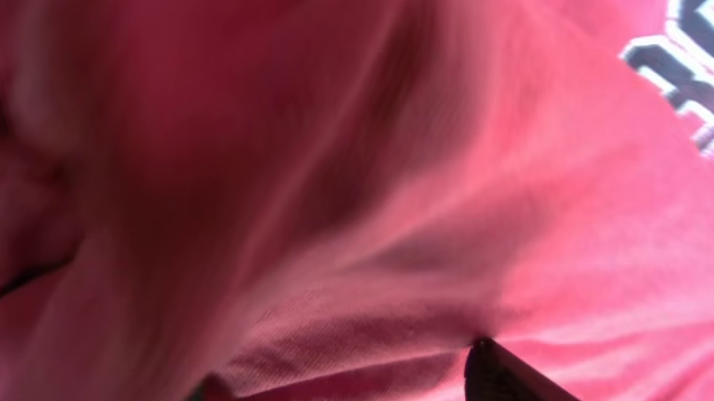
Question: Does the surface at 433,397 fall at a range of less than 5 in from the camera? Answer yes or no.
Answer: yes

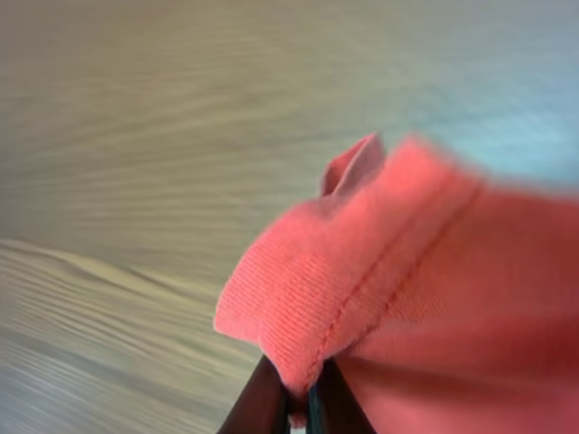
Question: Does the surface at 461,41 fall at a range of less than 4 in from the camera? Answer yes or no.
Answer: no

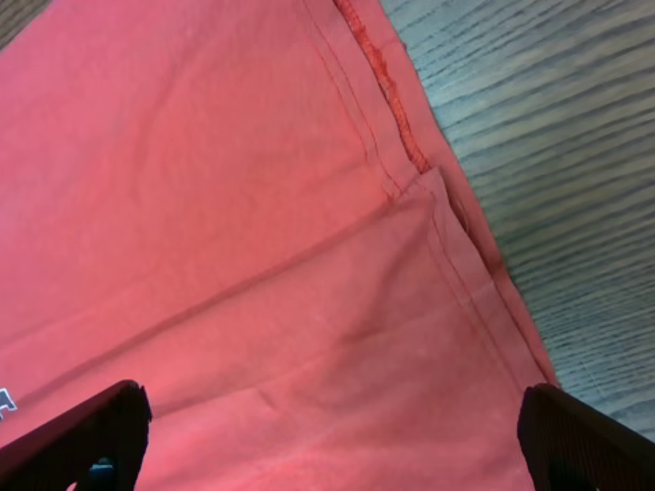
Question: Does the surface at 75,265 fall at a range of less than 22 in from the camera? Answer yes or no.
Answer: yes

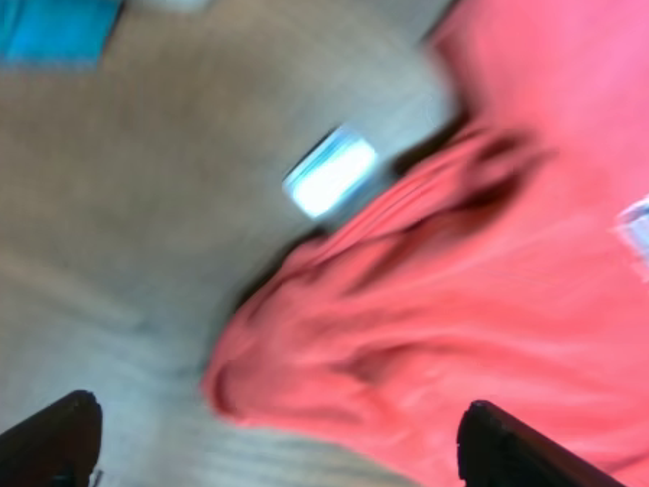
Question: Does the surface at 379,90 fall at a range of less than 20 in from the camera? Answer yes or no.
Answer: yes

